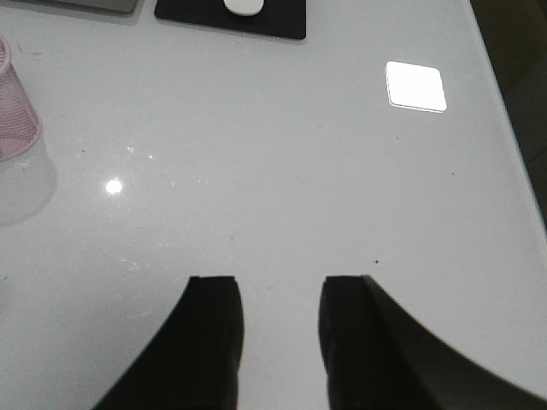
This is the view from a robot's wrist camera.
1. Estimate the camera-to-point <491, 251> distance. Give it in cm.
Approximately 45.7 centimeters.
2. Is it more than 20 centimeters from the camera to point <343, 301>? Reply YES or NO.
NO.
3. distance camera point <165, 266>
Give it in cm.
Approximately 39.5 centimeters.
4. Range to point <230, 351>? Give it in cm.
Approximately 9.0 centimeters.
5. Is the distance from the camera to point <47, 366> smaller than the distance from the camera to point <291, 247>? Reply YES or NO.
YES.
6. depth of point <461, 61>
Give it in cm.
Approximately 61.6 centimeters.
